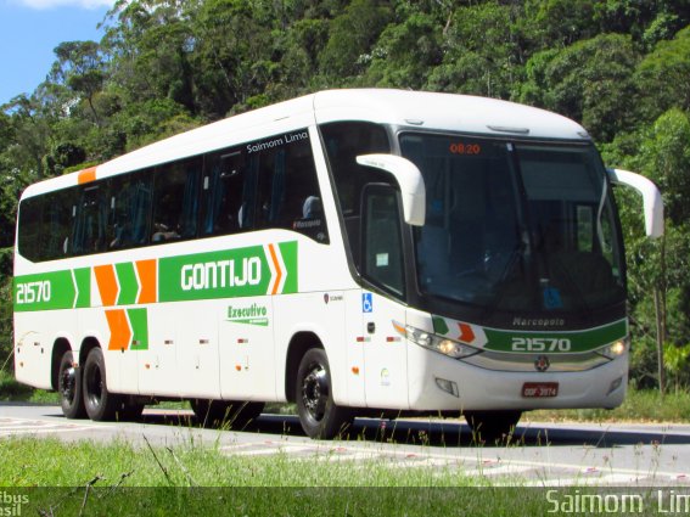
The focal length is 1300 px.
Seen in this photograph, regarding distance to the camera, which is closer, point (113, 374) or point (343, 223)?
point (343, 223)

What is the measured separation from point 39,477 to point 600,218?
6785 millimetres

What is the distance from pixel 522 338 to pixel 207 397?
17.1 ft

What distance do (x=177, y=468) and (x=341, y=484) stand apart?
147cm

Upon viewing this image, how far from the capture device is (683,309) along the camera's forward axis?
45987 mm

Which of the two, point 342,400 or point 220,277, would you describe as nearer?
point 342,400

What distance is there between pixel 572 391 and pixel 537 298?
992mm

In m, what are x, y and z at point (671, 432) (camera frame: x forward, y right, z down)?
(16.08, 4.02, 2.15)

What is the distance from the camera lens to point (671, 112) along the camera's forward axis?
132 feet

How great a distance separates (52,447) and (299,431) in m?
5.21

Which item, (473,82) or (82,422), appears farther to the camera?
(473,82)

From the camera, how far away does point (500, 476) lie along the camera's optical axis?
9.12 m

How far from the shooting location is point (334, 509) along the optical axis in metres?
7.11

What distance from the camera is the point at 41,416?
20.6 m

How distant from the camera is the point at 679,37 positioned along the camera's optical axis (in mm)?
71783

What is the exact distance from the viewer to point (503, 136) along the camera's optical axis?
13.4m

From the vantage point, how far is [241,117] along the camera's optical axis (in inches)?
640

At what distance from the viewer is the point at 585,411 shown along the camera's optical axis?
19.8m

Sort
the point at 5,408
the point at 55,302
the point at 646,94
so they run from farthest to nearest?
the point at 646,94
the point at 5,408
the point at 55,302

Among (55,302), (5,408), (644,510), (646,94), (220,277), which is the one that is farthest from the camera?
(646,94)

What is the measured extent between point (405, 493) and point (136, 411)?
1272 centimetres

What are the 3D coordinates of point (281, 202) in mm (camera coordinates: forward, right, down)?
(14657, -714, -632)

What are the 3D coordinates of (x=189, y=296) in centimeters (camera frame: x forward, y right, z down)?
(1674, -201, 49)
